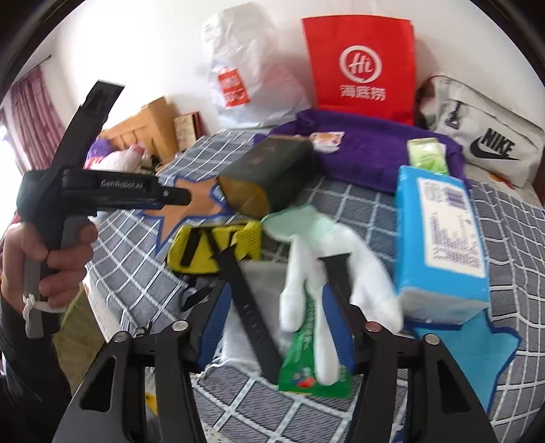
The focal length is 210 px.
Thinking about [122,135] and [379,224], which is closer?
[379,224]

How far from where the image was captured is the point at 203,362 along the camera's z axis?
0.06 m

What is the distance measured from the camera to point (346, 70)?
31.9 centimetres

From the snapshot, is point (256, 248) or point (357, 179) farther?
point (357, 179)

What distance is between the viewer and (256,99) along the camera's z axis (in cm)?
39.6

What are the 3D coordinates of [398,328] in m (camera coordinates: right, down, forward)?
(0.086, 0.068, 0.119)

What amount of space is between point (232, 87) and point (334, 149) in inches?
10.77

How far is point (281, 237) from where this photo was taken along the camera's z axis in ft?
0.72

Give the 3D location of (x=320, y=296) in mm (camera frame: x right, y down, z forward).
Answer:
(36, 53, 165)

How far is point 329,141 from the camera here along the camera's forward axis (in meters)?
0.36

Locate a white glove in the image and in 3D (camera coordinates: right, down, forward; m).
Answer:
(306, 272), at (0.026, 0.035, 0.177)

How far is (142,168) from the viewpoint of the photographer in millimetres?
946

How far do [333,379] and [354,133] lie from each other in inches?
16.68

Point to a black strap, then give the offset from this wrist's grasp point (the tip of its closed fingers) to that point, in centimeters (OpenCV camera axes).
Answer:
(189,250), offset (-9.9, -1.6, 9.1)

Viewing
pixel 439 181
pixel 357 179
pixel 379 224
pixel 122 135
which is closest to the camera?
pixel 439 181

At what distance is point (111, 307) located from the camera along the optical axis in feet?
0.67

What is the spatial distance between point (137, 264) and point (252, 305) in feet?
0.64

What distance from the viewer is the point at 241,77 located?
13.99 inches

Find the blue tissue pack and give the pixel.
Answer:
[443, 238]

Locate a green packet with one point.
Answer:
[306, 371]

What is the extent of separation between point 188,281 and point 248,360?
112mm
